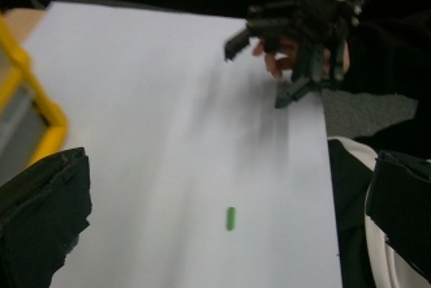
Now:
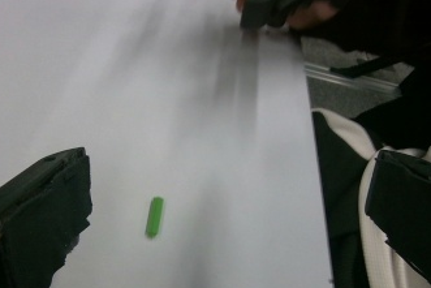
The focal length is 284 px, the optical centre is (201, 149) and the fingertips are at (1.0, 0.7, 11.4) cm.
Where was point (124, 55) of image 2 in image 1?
[198, 113]
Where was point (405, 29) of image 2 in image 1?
[395, 79]
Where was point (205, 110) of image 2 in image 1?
[253, 148]
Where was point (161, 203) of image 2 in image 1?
[234, 210]
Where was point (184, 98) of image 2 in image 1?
[239, 140]
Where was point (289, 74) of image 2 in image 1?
[311, 116]
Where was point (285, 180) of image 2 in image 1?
[309, 193]
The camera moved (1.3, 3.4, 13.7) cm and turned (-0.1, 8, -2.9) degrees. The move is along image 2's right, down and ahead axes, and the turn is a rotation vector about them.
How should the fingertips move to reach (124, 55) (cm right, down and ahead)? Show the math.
Same point in image 1: (198, 113)
Lens distortion: small
With the camera's turn undone = (198, 113) rotated by (0.1, -8, 2.9) degrees = (160, 111)
Shift in y = 111 − 55 = 56 px
Pixels from centre = 111 − 149 = -38 px
Depth = (focal length × move down − pixels from centre × move ahead) / shift = (284 × 3.4 − (-38) × 13.7) / 56 = (965.6 − (-520.6)) / 56 = 1486.2 / 56 = 26.5 cm
Right of the camera = (x − centre x) × depth / focal length = (124 − 201) × 26.5 / 284 = -7.2 cm
Down from the camera = (y − centre y) × depth / focal length = (55 − 149) × 26.5 / 284 = -8.8 cm
From the fingertips = (right, down, depth) − fingertips = (-7.2, -8.8, 26.5) − (1.0, 0.7, 11.4) = (-8.2, -9.5, 15.1) cm
Between the fingers? no
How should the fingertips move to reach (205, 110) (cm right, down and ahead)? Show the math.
Same point in image 1: (253, 148)
Lens distortion: small
With the camera's turn undone = (253, 148) rotated by (0.1, -8, 2.9) degrees = (213, 149)
Shift in y = 149 − 110 = 39 px
Pixels from centre = 149 − 149 = 0 px
Depth = (focal length × move down − pixels from centre × move ahead) / shift = (284 × 3.4 − 0 × 13.7) / 39 = (965.6 − 0) / 39 = 965.6 / 39 = 24.8 cm
Right of the camera = (x − centre x) × depth / focal length = (205 − 201) × 24.8 / 284 = 0.3 cm
Down from the camera = (y − centre y) × depth / focal length = (110 − 149) × 24.8 / 284 = -3.4 cm
From the fingertips = (right, down, depth) − fingertips = (0.3, -3.4, 24.8) − (1.0, 0.7, 11.4) = (-0.7, -4.1, 13.4) cm
Between the fingers? no
